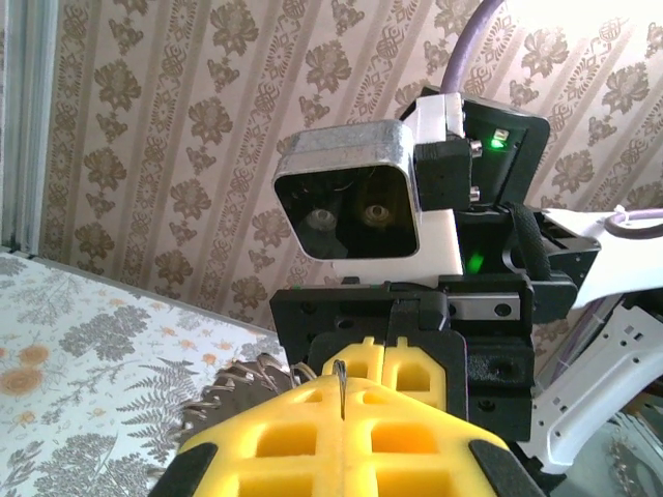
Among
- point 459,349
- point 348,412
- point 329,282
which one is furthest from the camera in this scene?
point 329,282

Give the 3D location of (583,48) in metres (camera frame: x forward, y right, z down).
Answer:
(0.568, 0.354, -0.286)

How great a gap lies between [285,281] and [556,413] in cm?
46.1

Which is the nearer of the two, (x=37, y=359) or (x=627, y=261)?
(x=627, y=261)

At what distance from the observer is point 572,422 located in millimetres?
413

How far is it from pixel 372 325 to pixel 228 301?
64.3 cm

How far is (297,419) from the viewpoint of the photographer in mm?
72

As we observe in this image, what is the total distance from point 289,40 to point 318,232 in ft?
1.718

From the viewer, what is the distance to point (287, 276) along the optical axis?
2.384 feet

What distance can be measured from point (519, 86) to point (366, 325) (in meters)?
0.581

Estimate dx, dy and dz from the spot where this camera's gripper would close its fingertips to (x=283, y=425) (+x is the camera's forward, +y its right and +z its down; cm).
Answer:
(-2.2, -1.1, -0.3)

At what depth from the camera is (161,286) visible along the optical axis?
73.6 cm

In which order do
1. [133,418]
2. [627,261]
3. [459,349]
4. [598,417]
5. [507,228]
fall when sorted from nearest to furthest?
1. [459,349]
2. [507,228]
3. [627,261]
4. [598,417]
5. [133,418]

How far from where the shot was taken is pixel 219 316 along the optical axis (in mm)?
683

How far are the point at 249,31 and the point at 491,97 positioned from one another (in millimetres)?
365

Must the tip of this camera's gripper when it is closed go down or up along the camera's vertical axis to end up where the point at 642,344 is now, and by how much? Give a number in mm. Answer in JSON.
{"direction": "down", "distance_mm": 56}

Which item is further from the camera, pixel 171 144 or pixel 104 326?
pixel 171 144

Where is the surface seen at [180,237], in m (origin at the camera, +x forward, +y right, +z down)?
(0.695, -0.266, -0.020)

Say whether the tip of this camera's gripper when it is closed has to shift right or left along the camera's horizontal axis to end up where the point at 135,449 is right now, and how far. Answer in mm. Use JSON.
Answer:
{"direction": "left", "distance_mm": 221}

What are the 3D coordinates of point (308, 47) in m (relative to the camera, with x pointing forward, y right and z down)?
(0.571, -0.038, -0.287)

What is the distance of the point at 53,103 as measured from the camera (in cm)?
60.4

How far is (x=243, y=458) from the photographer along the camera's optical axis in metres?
0.061

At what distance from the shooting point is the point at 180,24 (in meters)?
0.560

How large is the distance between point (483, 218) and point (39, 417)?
0.492m

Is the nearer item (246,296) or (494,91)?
(494,91)

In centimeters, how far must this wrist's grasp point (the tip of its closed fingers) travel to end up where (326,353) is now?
4.4

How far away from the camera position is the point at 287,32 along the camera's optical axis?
0.563m
